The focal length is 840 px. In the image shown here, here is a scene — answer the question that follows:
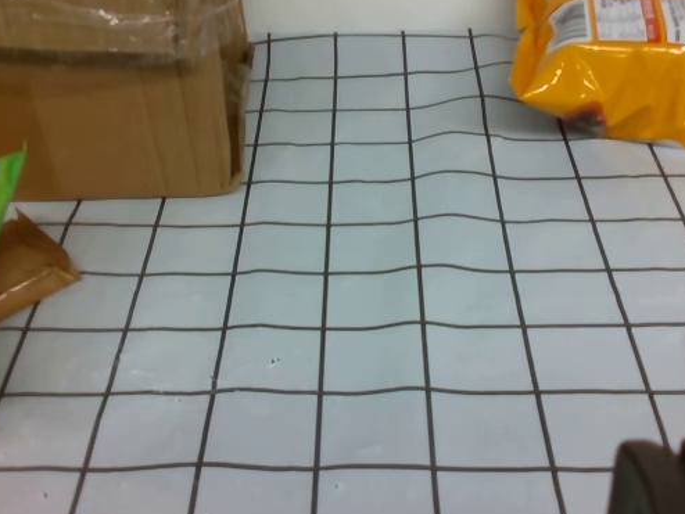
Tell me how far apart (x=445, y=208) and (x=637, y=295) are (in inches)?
4.45

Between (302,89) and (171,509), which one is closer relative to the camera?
(171,509)

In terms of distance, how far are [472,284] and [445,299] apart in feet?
0.060

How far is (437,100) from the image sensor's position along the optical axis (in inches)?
22.11

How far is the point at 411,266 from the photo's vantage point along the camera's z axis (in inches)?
17.17

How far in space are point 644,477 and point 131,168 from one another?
40.0cm

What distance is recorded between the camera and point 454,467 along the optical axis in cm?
34.3

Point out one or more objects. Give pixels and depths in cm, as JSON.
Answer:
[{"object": "orange snack bag", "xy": [659, 51], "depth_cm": 46.7}]

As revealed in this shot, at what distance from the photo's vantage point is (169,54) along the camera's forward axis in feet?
1.337

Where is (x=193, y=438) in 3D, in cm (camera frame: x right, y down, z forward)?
(-6.3, 7.7, 35.5)

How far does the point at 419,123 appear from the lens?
54.0 cm

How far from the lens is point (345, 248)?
44.8cm

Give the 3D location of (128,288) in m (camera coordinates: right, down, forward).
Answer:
(-0.108, 0.016, 0.425)

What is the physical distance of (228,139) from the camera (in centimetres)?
46.0

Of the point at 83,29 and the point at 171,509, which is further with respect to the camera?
the point at 83,29

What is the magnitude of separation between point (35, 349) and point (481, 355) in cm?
20.8

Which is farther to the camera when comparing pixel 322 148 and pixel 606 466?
pixel 322 148

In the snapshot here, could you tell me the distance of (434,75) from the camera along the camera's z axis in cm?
58.6
